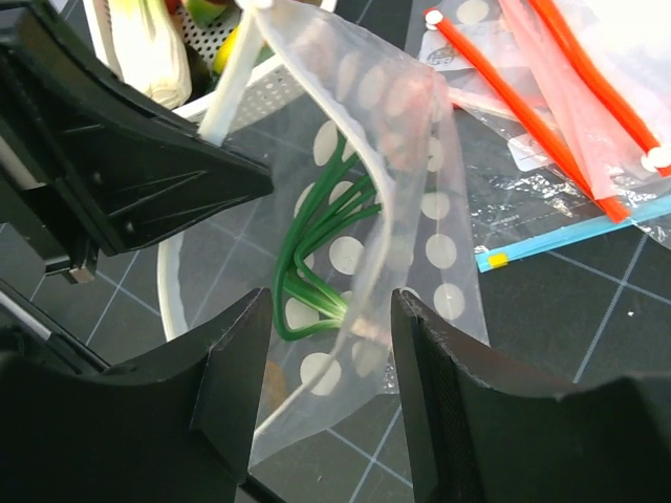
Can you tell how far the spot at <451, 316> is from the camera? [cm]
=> ~33.6 cm
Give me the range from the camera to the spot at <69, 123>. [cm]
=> ~15.4 cm
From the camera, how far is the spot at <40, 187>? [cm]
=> ~16.0 cm
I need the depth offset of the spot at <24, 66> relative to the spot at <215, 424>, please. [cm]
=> ~4.8 cm
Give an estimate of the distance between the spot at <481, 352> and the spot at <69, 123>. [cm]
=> ~16.4 cm
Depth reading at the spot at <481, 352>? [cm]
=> ~9.5 cm
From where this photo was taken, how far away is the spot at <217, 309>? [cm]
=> ~40.1 cm
